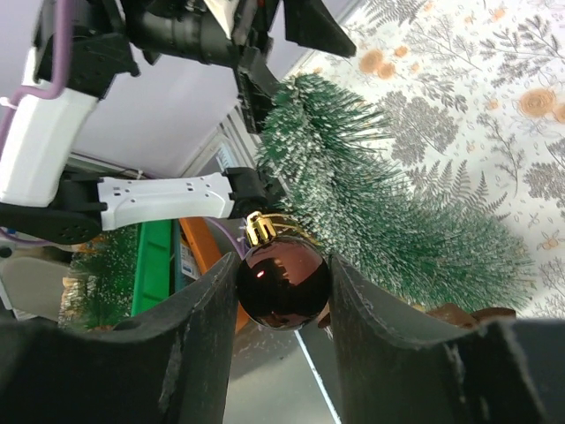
From where the picture was taken, the surface at 225,292 is about 100 mm away.
The distance of the surface at 225,292 from the surface at 307,56 is about 727 mm.
The surface at 359,408 and the surface at 346,229 sit about 151 mm from each other.
The photo places the surface at 378,220 at a depth of 223 mm.
